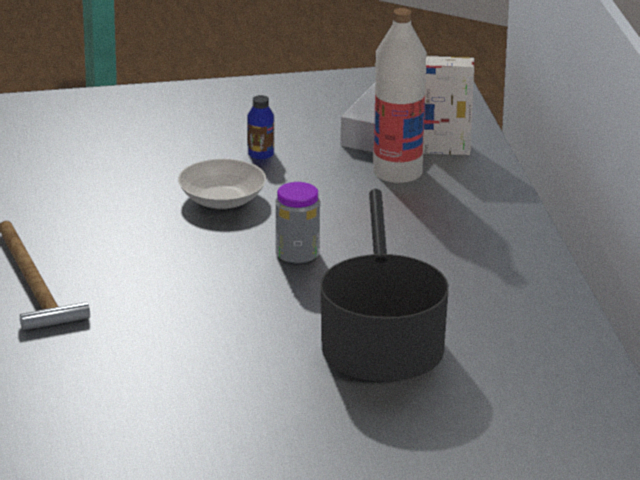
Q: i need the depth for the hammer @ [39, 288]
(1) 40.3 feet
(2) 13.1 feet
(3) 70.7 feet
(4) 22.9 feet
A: (2) 13.1 feet
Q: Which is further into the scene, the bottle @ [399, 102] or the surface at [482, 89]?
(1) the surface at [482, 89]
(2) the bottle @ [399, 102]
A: (1) the surface at [482, 89]
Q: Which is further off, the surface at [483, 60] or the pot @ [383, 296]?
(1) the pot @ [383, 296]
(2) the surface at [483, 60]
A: (2) the surface at [483, 60]
